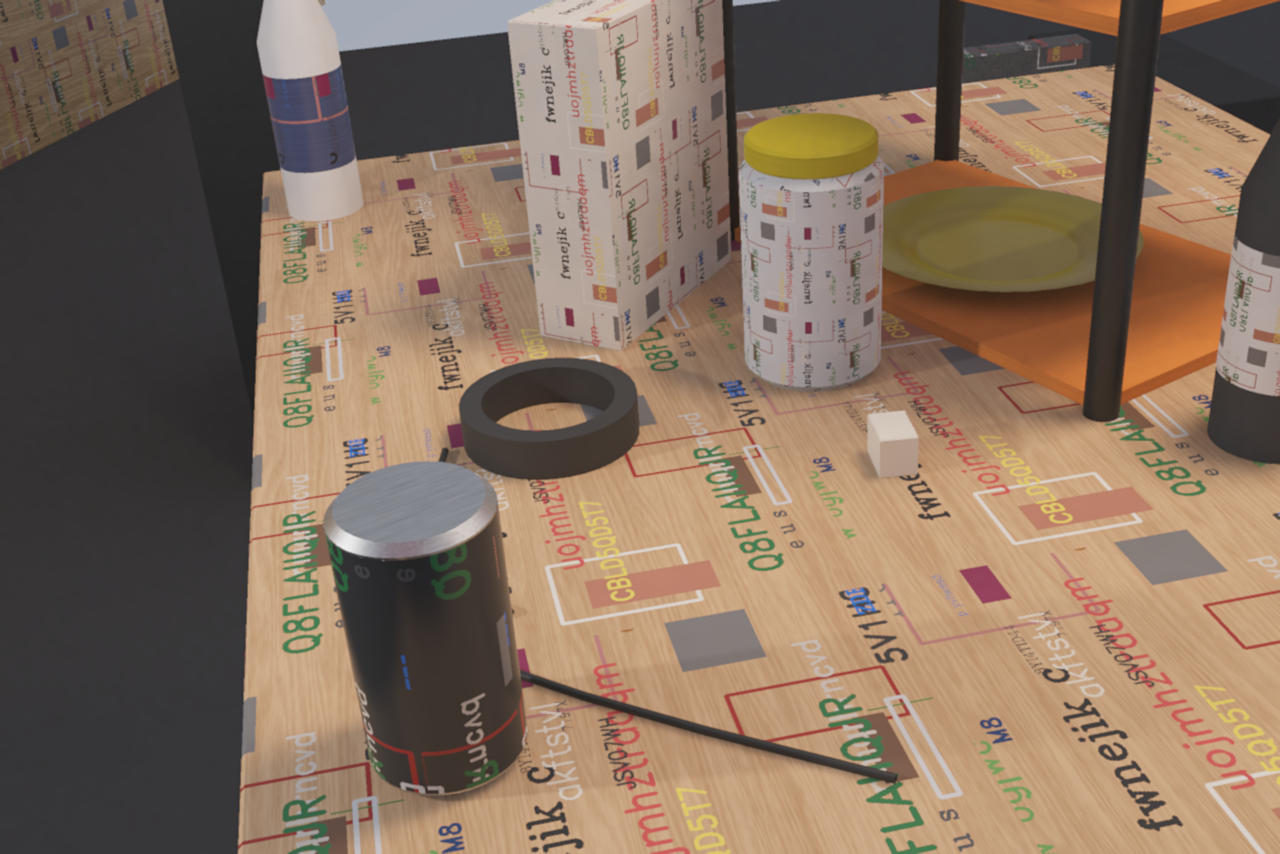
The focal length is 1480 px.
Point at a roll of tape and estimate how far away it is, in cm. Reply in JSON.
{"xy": [554, 445], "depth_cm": 79.5}
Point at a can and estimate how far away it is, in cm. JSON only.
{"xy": [428, 625], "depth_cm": 54.9}
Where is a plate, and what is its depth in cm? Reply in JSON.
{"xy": [993, 238], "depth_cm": 102.7}
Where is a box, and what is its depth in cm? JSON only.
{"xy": [621, 160], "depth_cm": 89.2}
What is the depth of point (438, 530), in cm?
54.1
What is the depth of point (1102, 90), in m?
1.35
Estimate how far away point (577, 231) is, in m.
0.91
